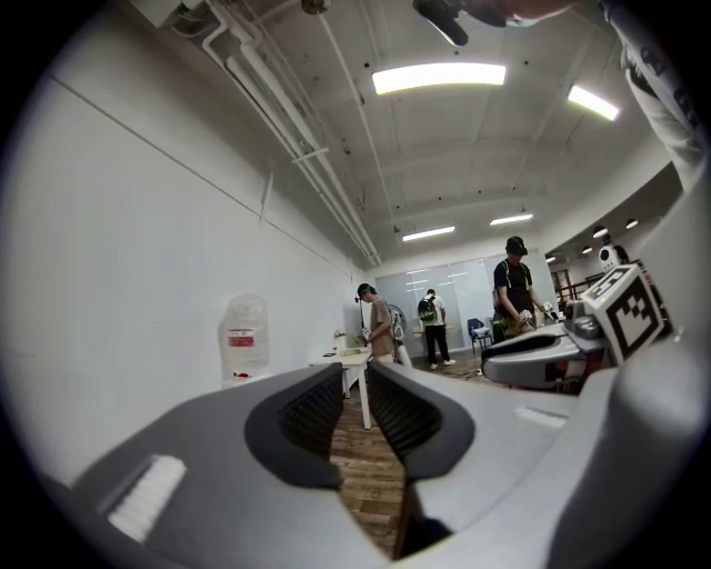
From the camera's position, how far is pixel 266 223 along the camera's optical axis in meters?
1.37

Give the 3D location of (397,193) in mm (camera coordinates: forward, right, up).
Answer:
(3366, 862, 1933)

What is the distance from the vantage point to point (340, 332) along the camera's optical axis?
2329 millimetres

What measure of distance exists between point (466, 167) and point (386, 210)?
6.566ft

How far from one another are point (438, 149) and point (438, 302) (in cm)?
287.7

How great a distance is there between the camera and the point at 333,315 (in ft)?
7.99

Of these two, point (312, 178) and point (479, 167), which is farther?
point (479, 167)

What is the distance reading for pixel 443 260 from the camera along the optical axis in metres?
4.30

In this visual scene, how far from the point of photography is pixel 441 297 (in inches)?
163.11

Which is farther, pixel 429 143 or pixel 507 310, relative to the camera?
pixel 429 143

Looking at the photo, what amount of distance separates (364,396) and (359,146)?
3329 millimetres

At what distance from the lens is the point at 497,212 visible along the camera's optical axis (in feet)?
12.17

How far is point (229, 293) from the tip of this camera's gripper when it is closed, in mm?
1175

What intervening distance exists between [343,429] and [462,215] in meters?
5.07

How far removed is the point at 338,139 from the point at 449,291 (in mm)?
4163

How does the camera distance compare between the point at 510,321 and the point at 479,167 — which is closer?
the point at 510,321

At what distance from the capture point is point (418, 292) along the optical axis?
434.0cm

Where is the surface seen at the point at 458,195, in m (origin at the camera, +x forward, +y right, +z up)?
(3.408, 2.413, 2.098)

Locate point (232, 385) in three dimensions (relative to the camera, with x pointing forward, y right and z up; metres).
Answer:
(0.705, -0.683, -0.564)

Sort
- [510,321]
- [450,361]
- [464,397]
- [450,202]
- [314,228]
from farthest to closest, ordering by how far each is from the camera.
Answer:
[450,202] > [450,361] > [314,228] > [510,321] > [464,397]

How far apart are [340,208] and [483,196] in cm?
369.9

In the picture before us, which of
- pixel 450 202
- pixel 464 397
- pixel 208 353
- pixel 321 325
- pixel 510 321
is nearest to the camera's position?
pixel 464 397

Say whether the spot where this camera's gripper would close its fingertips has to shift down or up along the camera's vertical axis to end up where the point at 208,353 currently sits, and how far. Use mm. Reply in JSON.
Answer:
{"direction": "down", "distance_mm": 347}

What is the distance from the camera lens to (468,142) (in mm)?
2051

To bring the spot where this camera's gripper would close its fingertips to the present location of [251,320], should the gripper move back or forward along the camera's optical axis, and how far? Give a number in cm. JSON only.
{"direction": "forward", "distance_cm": 71.8}

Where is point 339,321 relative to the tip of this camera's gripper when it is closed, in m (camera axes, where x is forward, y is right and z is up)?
(2.472, -0.295, -0.569)

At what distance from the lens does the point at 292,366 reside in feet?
4.51
